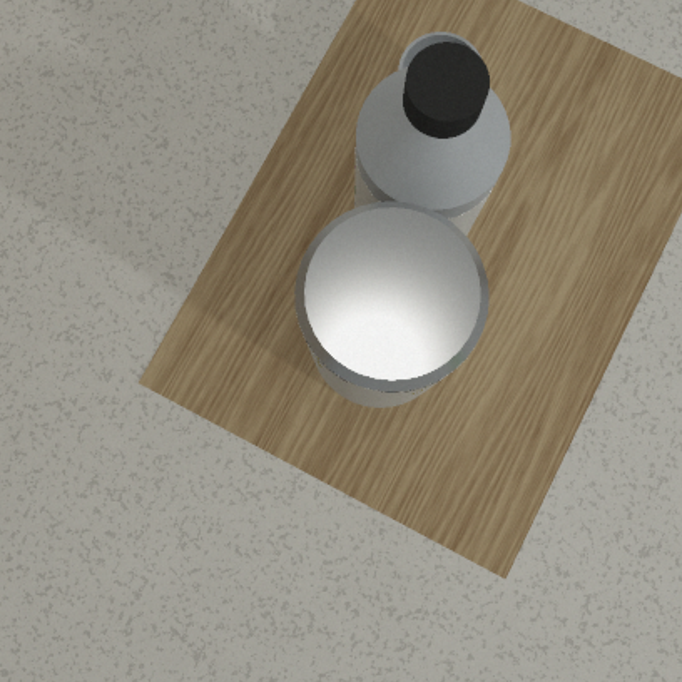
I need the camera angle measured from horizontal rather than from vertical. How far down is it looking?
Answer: 81°
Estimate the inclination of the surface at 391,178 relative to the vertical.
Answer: 36°
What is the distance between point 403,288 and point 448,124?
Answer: 60 millimeters
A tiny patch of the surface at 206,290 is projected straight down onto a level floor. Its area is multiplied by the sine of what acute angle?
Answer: 90°
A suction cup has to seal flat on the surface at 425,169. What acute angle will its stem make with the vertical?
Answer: 53°
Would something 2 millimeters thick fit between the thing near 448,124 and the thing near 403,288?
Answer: yes
